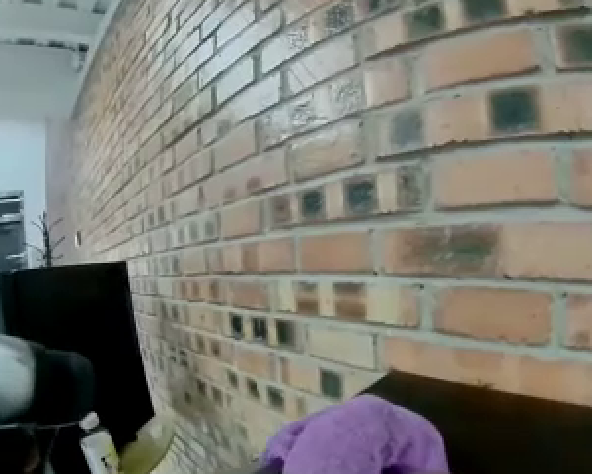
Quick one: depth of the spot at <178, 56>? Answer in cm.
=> 69.4
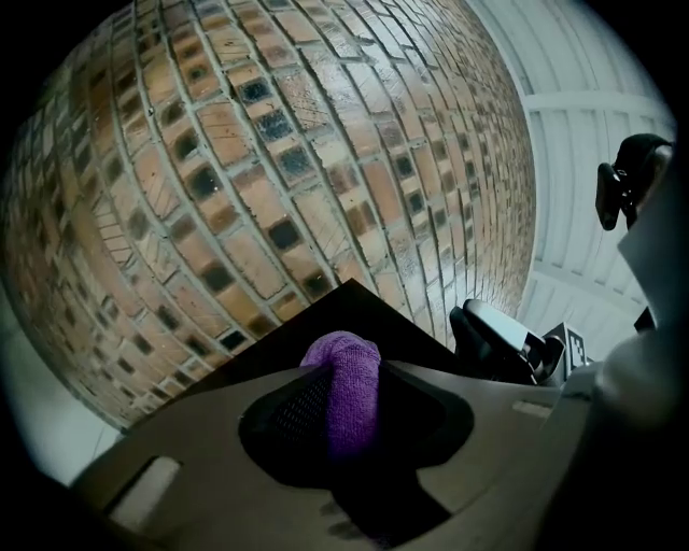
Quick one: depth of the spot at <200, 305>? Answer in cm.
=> 20.2
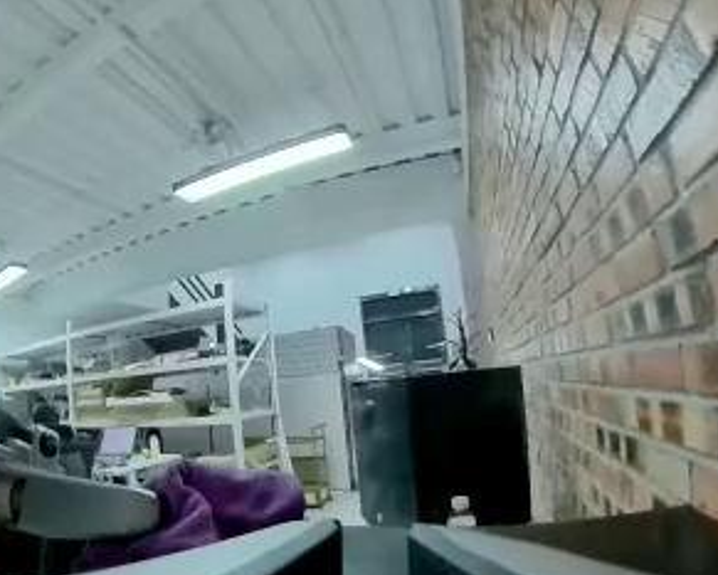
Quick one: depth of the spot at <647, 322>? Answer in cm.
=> 37.2
